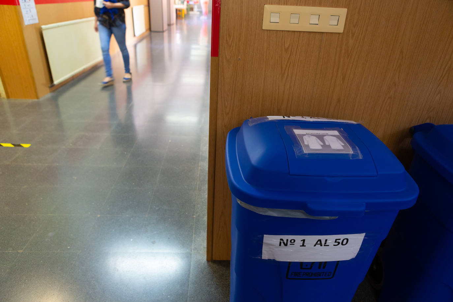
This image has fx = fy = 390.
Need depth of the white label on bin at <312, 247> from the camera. 1179 millimeters
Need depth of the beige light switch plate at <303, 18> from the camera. 1325 millimeters
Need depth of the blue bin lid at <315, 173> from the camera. 1081 millimeters
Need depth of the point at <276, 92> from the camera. 1454 millimeters
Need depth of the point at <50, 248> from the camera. 1922 millimeters
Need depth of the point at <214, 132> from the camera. 1551 millimeters
